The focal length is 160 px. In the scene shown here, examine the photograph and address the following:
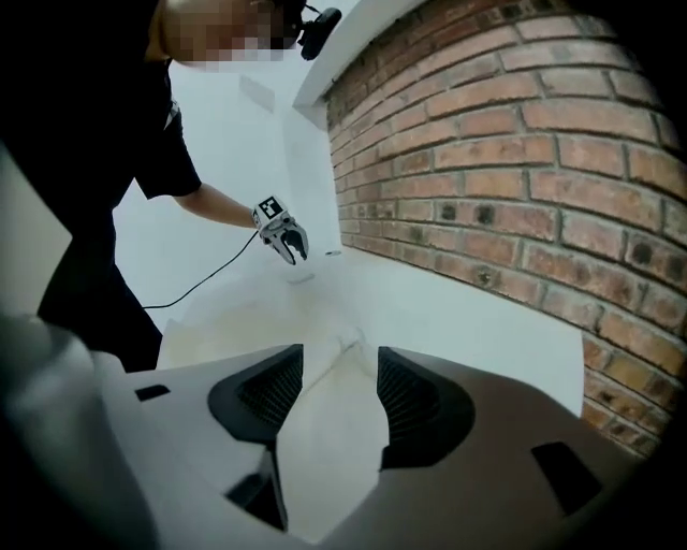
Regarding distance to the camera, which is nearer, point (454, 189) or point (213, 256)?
point (454, 189)

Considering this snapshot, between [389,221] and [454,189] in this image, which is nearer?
[454,189]

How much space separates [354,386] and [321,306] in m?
0.177

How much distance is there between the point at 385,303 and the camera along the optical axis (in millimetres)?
295

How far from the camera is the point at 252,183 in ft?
2.169

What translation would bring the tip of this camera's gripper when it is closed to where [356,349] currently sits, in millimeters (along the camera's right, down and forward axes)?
(28, 55, 99)

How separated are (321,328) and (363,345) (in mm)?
77

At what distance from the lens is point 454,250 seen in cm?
31.2

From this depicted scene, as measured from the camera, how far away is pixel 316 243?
75.7 centimetres

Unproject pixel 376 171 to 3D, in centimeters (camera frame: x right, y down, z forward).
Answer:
(10.6, -30.1, 44.6)

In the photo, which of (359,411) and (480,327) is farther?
(480,327)

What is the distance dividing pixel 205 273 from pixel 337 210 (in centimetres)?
69.1

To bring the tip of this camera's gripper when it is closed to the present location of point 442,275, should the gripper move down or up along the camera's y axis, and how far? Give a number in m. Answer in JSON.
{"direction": "up", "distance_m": 0.039}

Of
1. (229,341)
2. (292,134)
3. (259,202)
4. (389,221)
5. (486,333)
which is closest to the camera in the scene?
(486,333)

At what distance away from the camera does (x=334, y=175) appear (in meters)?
0.663

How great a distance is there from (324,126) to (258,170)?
1.212 ft

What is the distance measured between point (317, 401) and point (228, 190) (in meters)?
0.880

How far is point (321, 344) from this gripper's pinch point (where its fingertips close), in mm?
130

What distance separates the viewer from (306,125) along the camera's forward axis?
1.844ft

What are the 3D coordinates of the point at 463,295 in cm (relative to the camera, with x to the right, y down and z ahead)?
(23.7, 5.1, 27.0)

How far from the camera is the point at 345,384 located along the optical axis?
16.0cm

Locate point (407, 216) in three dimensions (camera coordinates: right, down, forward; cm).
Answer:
(17.4, -14.1, 40.1)

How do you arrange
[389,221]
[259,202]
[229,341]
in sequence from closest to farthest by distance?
[229,341] < [259,202] < [389,221]

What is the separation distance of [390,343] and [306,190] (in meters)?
0.679

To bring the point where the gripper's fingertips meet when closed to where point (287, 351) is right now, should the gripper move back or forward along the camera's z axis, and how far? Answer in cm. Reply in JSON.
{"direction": "back", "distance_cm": 2.1}

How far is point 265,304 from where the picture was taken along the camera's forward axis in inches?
13.50

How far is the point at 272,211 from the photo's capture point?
39.4cm
